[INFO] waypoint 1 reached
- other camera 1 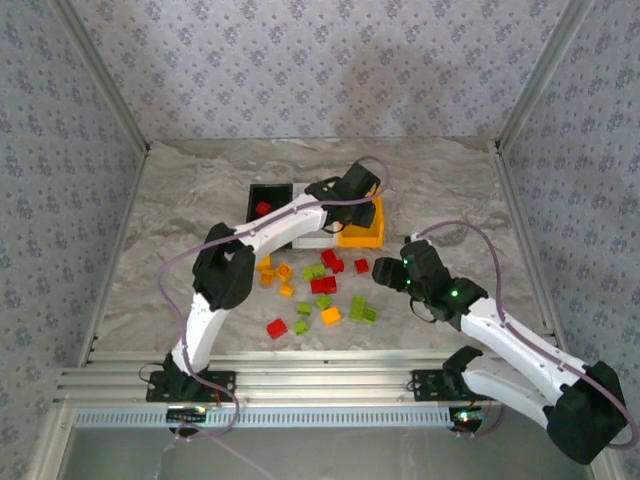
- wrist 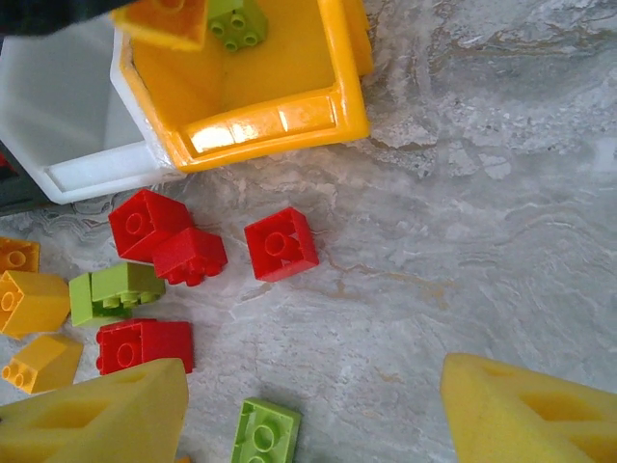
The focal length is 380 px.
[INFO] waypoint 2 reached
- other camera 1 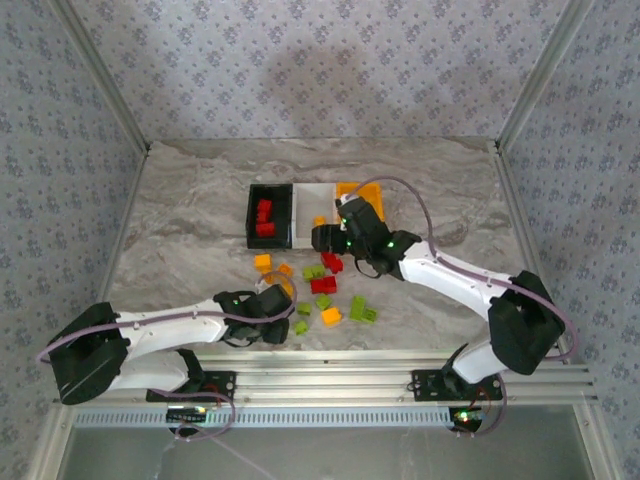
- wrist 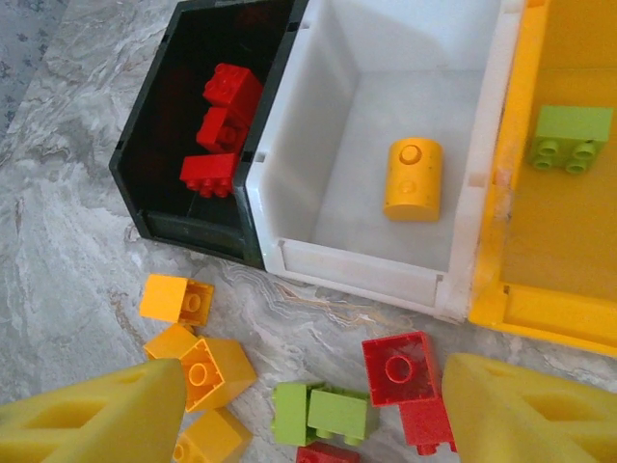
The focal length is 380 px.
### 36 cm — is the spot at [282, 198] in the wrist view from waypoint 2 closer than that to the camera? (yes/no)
Yes

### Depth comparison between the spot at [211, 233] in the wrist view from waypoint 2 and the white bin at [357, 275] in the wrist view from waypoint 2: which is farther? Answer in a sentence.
Between the spot at [211, 233] in the wrist view from waypoint 2 and the white bin at [357, 275] in the wrist view from waypoint 2, the object deeper in the scene is the spot at [211, 233] in the wrist view from waypoint 2.

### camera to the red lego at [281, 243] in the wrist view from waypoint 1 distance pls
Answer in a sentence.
Looking through the camera, the red lego at [281, 243] in the wrist view from waypoint 1 is about 21.2 cm away.

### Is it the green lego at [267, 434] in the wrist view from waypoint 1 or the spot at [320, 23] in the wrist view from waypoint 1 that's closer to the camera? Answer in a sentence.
Looking at the green lego at [267, 434] in the wrist view from waypoint 1 and the spot at [320, 23] in the wrist view from waypoint 1, the camera sits closer to the green lego at [267, 434] in the wrist view from waypoint 1.

